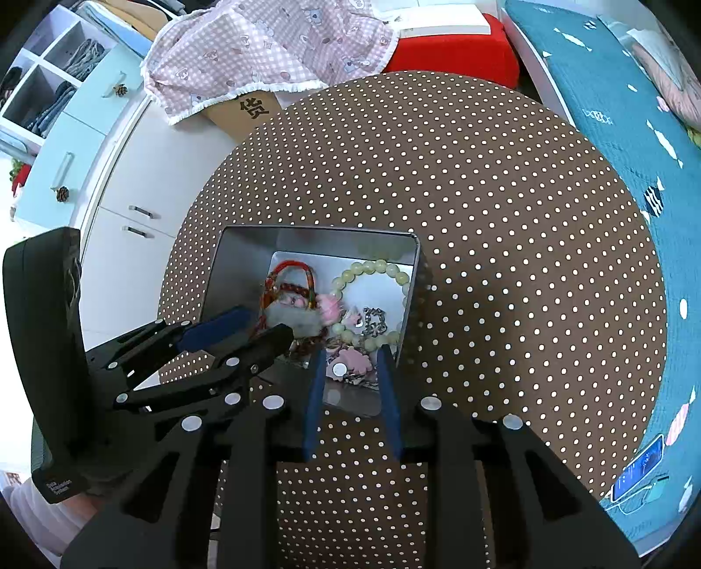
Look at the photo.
How much distance lies between the silver metal tin @ (236, 258) and the surface at (214, 313), point to point in centimetres?
roughly 4.5 cm
Find the depth of the round brown polka-dot table @ (504, 218). Give it in centimetres.
roughly 16.9 cm
What is the distance between the camera and the surface at (168, 247) in centimetres?
roughly 77.6 cm
